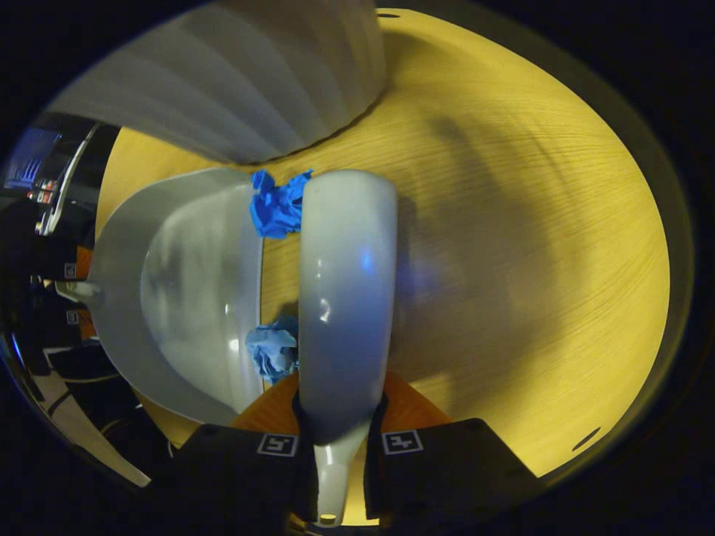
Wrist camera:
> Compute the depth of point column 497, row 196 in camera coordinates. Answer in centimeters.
Roughly 13.6 cm from the viewpoint.
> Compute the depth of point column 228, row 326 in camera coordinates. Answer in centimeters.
Roughly 17.0 cm from the viewpoint.
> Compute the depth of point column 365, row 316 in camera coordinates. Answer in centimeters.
Roughly 8.6 cm from the viewpoint.
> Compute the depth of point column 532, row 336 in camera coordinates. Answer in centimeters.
Roughly 12.3 cm from the viewpoint.
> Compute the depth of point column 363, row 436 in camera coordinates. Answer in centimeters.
Roughly 8.9 cm from the viewpoint.
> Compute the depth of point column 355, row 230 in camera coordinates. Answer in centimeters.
Roughly 8.5 cm from the viewpoint.
